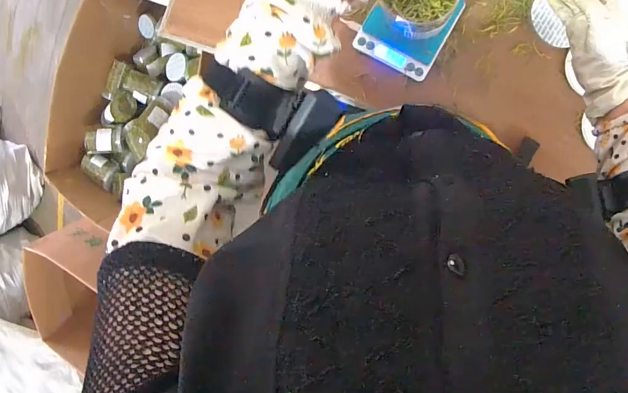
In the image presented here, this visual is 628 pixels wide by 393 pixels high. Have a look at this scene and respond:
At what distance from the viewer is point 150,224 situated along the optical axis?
9.23 inches

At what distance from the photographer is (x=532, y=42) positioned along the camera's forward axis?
0.417m

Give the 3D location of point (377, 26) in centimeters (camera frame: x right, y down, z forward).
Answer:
(7.5, -21.9, 44.8)

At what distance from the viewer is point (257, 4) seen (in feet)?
0.787

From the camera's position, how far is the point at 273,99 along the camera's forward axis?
0.874ft

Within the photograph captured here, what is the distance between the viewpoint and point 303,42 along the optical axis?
0.242 metres

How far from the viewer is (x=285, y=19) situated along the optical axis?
0.764ft

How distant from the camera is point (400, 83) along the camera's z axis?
0.469m

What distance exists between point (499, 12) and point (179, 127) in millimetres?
421

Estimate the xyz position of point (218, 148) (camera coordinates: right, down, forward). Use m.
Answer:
(-0.068, -0.032, 0.259)

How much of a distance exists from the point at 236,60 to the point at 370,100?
27.6 cm

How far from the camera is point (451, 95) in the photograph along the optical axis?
45.6 cm

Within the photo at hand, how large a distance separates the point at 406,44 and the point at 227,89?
0.289 metres

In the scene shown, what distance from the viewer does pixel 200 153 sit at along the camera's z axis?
0.847 feet

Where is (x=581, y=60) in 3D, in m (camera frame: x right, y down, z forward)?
(0.263, -0.138, 0.292)
